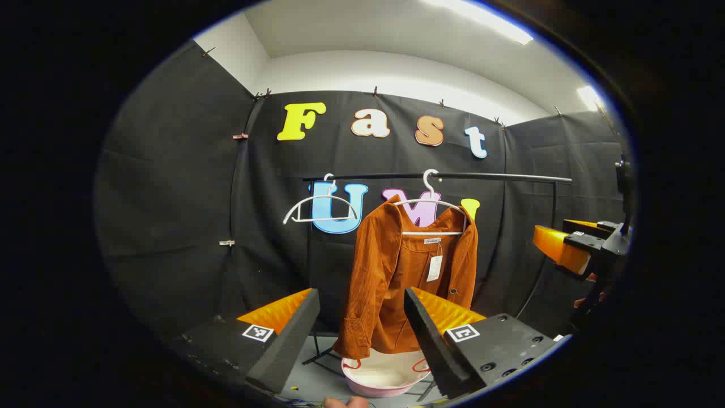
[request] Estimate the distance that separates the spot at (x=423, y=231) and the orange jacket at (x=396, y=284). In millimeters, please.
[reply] 199 mm
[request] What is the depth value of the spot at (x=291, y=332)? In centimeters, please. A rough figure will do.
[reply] Its depth is about 7 cm.
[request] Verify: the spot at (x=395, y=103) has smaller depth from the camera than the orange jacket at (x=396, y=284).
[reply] no
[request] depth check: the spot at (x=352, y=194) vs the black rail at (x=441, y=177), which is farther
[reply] The more distant is the spot at (x=352, y=194).
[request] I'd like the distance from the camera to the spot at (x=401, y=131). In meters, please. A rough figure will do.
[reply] I'd say 0.99 m.
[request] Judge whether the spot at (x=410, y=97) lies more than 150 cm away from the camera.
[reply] no
